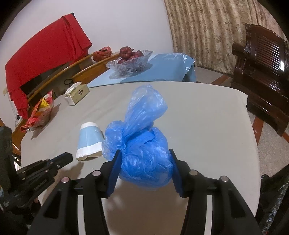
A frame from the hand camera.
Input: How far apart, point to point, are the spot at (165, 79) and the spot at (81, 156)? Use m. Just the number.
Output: 0.379
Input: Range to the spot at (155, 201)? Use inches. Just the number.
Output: 5.1
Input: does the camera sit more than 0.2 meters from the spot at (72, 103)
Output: yes
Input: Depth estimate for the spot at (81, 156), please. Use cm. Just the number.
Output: 18.5
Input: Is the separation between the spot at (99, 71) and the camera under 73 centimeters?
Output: no
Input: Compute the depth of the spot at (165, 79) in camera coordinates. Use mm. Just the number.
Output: 401
